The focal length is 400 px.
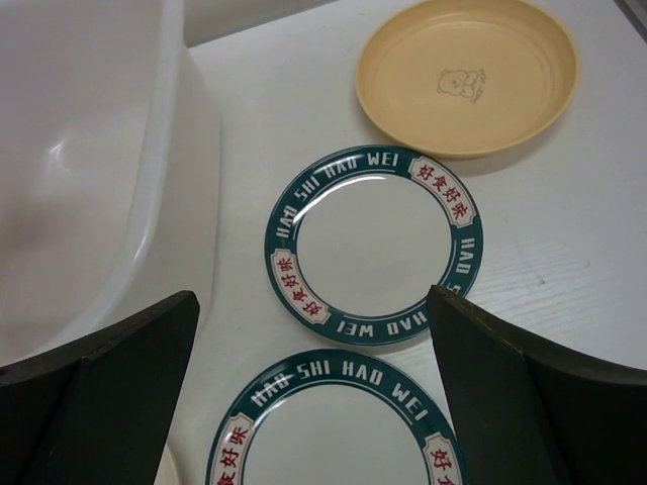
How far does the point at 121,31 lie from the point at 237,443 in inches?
14.82

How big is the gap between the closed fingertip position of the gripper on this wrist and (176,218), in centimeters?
16.4

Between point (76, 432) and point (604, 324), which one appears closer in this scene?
point (76, 432)

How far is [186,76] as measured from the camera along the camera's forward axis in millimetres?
303

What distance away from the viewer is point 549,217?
32.6cm

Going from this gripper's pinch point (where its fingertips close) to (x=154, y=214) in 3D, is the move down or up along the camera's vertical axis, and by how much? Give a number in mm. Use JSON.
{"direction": "up", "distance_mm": 37}

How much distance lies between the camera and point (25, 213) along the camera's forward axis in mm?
424

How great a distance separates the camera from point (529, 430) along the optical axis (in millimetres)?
74

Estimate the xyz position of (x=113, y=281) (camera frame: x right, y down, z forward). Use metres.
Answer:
(-0.114, 0.019, 0.213)

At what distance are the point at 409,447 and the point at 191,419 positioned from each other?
0.563 ft

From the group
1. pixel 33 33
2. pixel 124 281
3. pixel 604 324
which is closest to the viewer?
pixel 124 281

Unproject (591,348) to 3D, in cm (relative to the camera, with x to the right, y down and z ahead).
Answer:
(19.2, 7.4, 28.4)

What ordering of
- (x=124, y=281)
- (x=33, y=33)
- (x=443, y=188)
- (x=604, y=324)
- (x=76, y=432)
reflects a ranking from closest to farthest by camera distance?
(x=76, y=432), (x=124, y=281), (x=604, y=324), (x=443, y=188), (x=33, y=33)

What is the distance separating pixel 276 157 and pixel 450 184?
0.564 feet

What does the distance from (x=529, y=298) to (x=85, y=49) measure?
1.532 feet

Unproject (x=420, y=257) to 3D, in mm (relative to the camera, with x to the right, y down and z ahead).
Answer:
(78, 10, 332)

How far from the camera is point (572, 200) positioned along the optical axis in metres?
0.33

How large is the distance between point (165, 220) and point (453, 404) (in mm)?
206

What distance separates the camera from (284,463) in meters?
0.29

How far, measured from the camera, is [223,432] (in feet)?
0.97

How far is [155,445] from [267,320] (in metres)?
0.23

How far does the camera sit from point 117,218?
1.275 ft

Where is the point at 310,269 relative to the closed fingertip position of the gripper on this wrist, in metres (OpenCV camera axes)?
(-0.007, 0.001, 0.196)

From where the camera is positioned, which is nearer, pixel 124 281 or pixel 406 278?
pixel 124 281

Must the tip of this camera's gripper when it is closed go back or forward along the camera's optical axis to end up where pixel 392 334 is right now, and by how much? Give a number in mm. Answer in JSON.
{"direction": "forward", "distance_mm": 154}

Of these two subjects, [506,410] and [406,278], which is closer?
[506,410]

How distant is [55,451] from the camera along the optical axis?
0.07 metres
